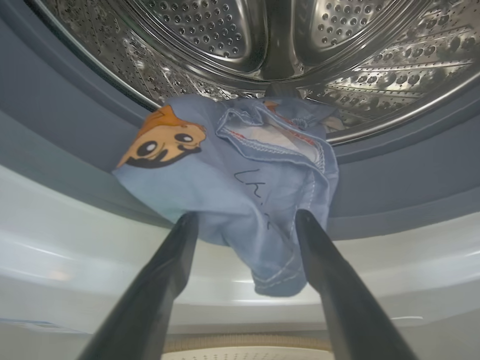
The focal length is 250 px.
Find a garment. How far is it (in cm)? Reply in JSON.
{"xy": [196, 173], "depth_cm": 10.1}
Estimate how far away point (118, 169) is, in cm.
10.4
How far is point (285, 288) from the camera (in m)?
0.102
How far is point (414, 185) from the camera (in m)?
0.145
